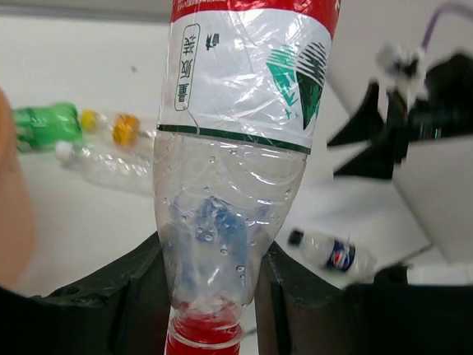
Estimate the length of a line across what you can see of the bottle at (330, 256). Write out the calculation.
Real size ≈ 5.5 cm
Opposite edges: (327, 268), (337, 239)
Size in the image = √((337 - 327)² + (268 - 239)²) = 31 px
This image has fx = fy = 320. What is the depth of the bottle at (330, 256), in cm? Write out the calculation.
Distance = focal length · real size / size in the image = 320 · 5.5 / 31 = 56.8 cm
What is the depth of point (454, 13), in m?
0.620
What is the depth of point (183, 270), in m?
0.108
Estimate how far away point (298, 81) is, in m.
0.097
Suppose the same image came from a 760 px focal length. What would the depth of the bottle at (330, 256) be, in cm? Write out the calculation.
Distance = focal length · real size / size in the image = 760 · 5.5 / 31 = 134.8 cm
